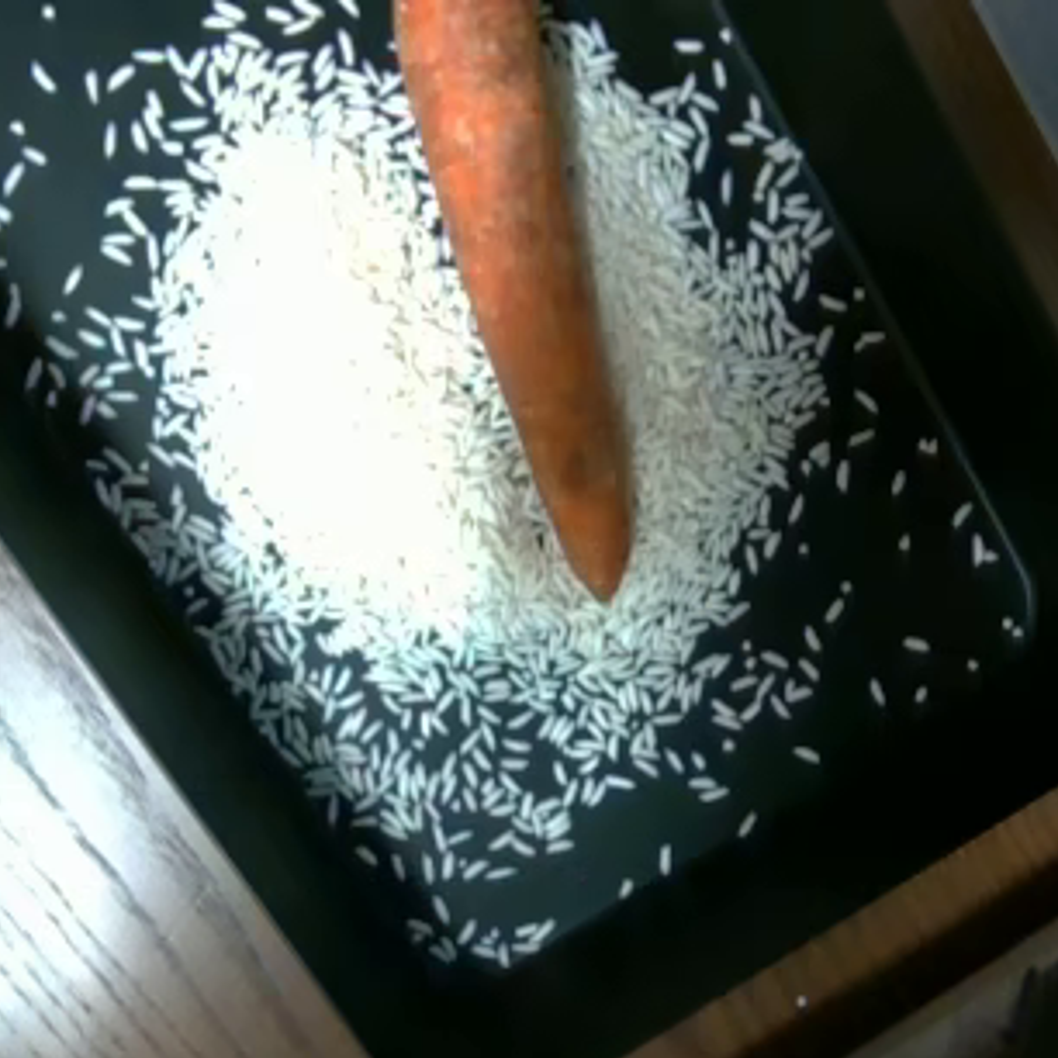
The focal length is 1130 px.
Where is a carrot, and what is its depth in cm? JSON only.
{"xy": [471, 57], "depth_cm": 20.4}
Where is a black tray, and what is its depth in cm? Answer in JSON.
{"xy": [489, 1038], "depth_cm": 25.1}
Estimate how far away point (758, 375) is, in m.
0.244
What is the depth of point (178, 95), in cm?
22.7
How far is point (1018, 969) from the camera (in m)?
0.272
